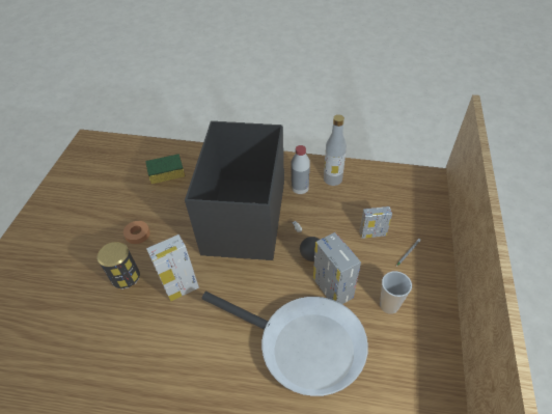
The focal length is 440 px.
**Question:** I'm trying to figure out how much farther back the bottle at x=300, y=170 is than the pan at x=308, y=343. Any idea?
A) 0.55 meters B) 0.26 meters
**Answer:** B

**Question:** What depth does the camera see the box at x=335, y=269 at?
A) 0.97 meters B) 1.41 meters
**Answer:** A

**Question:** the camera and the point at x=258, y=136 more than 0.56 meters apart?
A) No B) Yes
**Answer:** B

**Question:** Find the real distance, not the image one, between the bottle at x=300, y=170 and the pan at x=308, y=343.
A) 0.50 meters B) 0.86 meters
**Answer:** A

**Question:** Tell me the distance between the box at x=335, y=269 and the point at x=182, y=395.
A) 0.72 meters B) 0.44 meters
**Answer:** B

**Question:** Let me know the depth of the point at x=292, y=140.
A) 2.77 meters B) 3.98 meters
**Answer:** A

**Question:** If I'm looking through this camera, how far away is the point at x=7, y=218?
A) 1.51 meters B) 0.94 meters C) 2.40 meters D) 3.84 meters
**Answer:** C

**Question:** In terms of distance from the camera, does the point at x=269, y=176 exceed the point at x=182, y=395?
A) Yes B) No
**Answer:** A

